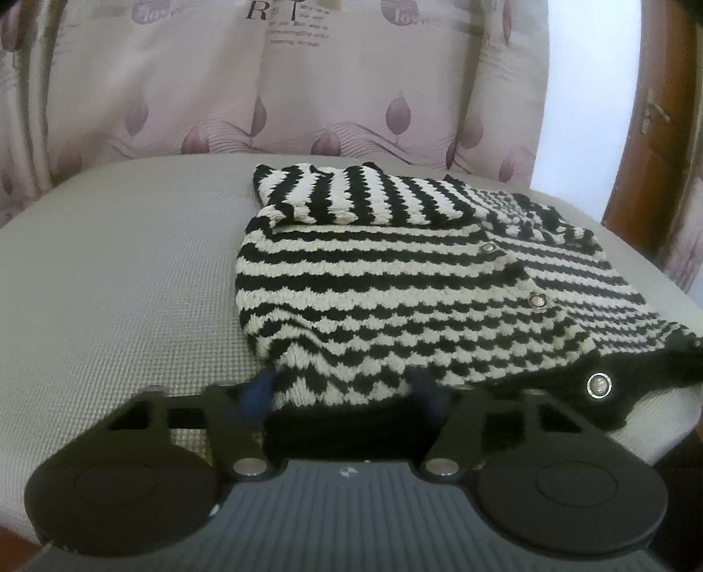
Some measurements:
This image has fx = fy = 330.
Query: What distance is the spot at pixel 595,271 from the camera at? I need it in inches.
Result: 13.4
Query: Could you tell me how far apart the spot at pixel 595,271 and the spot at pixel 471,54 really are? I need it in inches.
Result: 20.2
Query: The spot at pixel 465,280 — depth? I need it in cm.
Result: 26.8
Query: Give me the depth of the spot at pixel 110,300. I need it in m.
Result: 0.196
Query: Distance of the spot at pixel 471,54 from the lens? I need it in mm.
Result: 531
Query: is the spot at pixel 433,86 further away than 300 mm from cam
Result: yep
